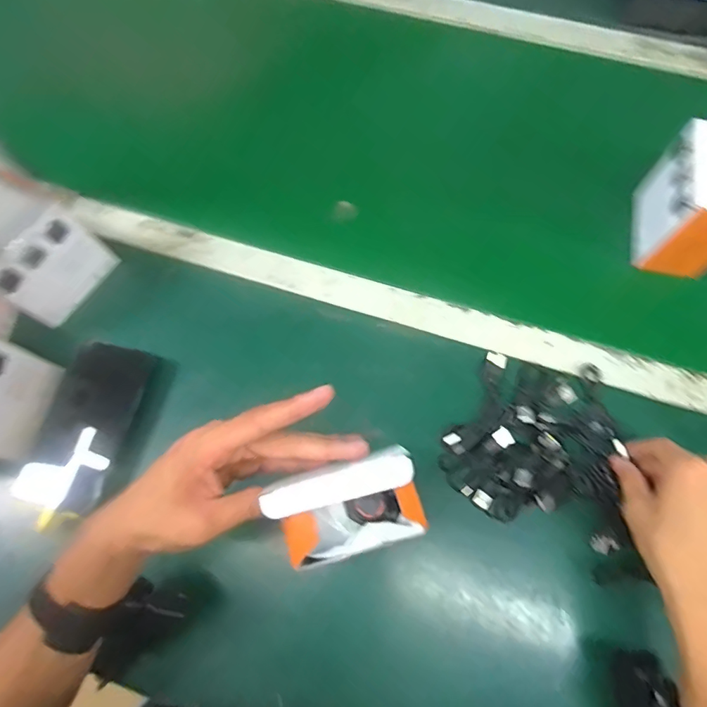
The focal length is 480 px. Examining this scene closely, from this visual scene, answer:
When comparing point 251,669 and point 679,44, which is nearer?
point 251,669

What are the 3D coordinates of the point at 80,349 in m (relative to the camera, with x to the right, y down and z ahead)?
(-0.274, -0.003, 0.490)

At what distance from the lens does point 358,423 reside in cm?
47.6

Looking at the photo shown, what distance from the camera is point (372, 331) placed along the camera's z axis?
0.50 meters

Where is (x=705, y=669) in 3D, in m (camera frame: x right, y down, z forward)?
(0.234, 0.211, 0.311)

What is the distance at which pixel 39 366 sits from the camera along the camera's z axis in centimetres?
46.3

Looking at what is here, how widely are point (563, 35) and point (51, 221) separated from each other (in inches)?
26.19

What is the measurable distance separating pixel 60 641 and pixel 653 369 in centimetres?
55.2

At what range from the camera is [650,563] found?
345mm

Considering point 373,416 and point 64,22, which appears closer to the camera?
point 373,416

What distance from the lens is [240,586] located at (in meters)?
0.45

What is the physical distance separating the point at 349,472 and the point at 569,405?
269 mm

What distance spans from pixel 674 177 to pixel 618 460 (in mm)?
279

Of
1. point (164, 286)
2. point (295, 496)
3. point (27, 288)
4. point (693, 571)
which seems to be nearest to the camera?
point (295, 496)

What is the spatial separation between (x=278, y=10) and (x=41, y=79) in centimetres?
38.3

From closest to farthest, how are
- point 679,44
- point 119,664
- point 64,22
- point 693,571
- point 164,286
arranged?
1. point 693,571
2. point 119,664
3. point 164,286
4. point 679,44
5. point 64,22

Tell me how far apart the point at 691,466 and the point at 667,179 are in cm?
29.2

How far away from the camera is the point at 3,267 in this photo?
0.42 m

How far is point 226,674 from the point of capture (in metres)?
0.41

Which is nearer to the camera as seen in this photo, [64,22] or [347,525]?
[347,525]

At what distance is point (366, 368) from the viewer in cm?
48.7

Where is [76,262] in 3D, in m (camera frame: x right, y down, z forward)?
(-0.274, -0.089, 0.485)

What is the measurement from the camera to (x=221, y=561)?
465 mm
